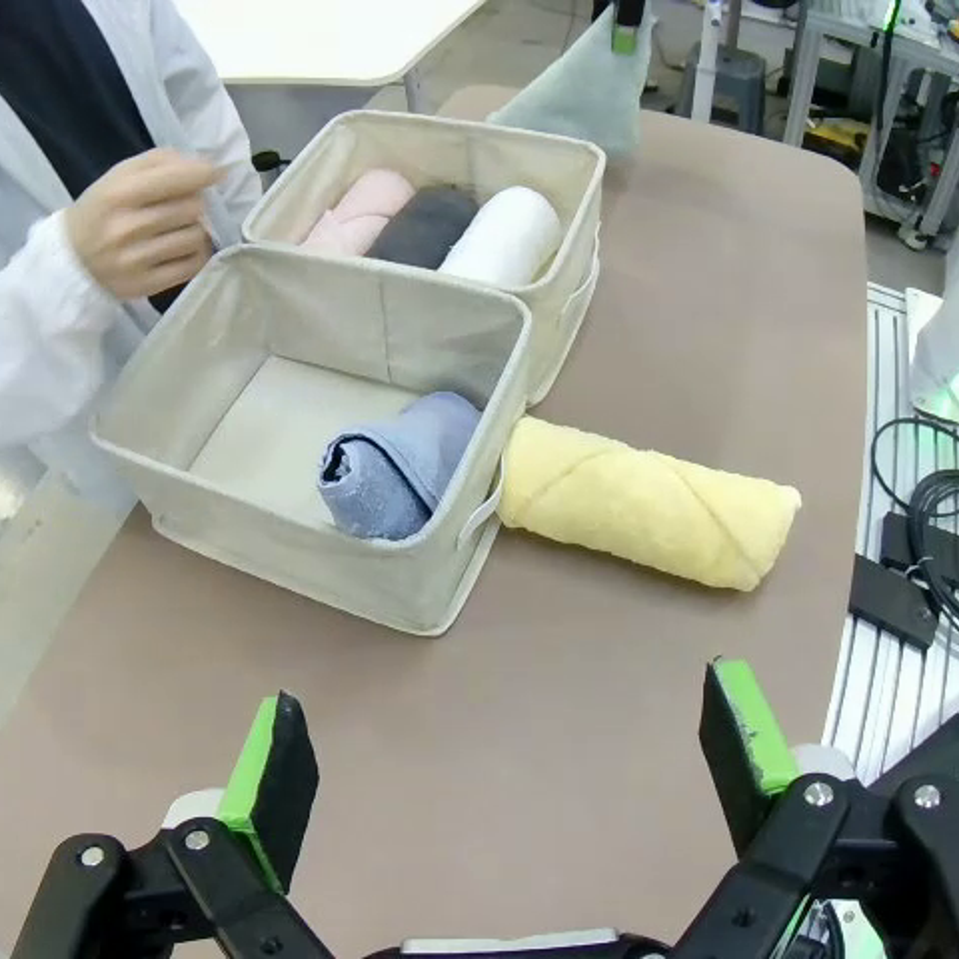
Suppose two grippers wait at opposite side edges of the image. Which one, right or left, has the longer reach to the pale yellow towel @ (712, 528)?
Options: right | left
left
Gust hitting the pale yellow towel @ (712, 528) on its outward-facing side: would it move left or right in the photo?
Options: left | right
left
